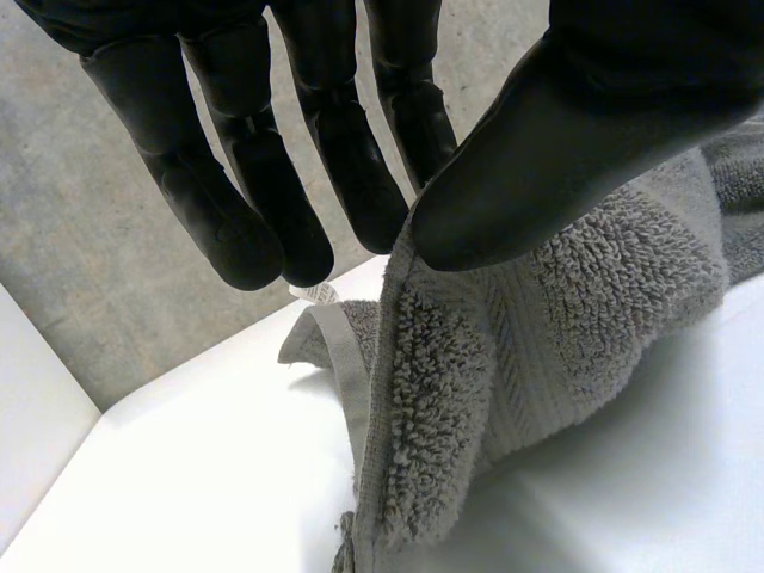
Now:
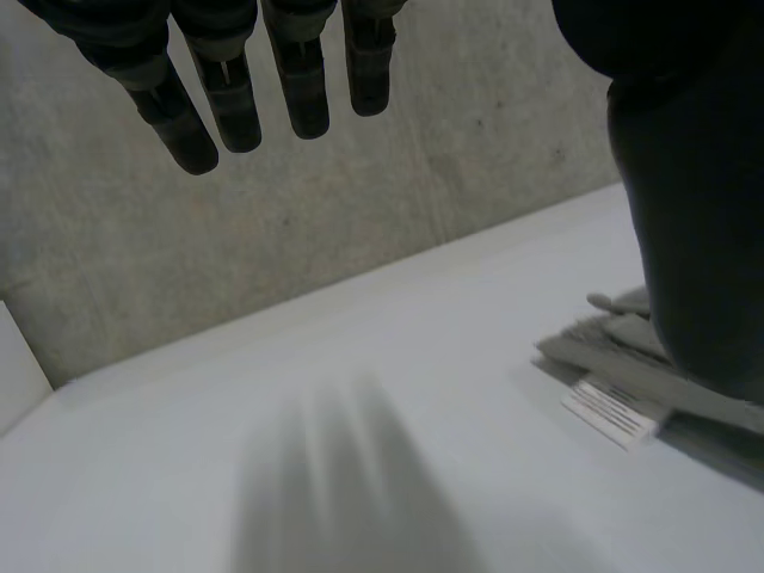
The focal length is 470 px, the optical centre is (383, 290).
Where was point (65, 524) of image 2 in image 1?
out of view
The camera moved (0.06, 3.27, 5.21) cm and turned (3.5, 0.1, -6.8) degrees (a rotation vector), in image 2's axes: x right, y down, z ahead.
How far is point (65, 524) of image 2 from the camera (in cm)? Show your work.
Match in image 1: out of view, so can't triangulate
Depth by eye ≈ 30.8 cm
